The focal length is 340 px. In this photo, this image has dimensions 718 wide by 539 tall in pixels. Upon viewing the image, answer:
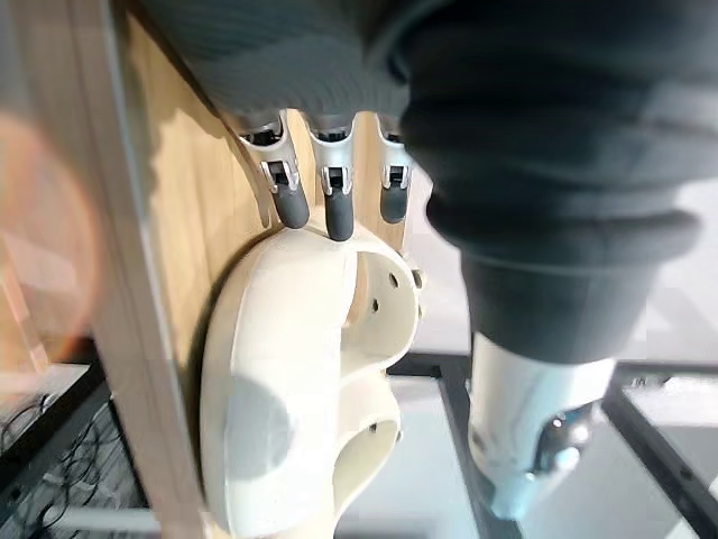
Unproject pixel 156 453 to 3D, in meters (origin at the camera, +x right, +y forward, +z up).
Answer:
(-0.063, 0.100, -0.052)

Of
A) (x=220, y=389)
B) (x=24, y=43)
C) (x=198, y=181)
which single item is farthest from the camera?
(x=220, y=389)

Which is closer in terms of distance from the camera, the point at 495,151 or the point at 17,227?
the point at 495,151

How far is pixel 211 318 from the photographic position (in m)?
0.096

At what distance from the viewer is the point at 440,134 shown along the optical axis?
0.051 metres

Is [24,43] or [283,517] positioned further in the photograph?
[283,517]

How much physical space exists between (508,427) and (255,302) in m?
0.073

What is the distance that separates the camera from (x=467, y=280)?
6.9cm

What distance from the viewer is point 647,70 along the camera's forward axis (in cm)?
3.6

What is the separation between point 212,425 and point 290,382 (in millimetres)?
25

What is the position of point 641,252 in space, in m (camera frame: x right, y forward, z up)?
(0.037, 0.045, 0.004)

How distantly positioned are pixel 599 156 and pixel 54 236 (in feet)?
0.311

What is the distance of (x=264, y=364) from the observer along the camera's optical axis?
9.3 centimetres

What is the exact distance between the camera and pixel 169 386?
88 millimetres

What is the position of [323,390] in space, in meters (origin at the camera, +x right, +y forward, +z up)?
(-0.014, 0.105, -0.035)

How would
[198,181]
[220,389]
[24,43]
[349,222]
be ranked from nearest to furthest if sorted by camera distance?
[24,43], [198,181], [220,389], [349,222]

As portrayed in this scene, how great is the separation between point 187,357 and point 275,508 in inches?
2.27

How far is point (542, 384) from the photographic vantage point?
0.064 m

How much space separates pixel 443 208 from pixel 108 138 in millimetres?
51

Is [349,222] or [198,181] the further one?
[349,222]

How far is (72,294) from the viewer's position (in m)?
0.081

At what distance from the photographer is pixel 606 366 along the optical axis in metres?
0.062
